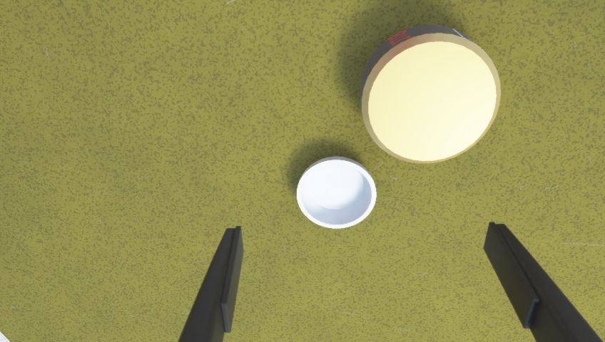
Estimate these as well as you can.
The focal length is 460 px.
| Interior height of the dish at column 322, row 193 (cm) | 1.4 |
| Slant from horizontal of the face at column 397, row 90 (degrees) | 0 |
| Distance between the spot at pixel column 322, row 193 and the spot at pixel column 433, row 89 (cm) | 11.9 |
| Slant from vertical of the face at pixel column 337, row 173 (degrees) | 90 |
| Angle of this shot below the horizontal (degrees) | 62 |
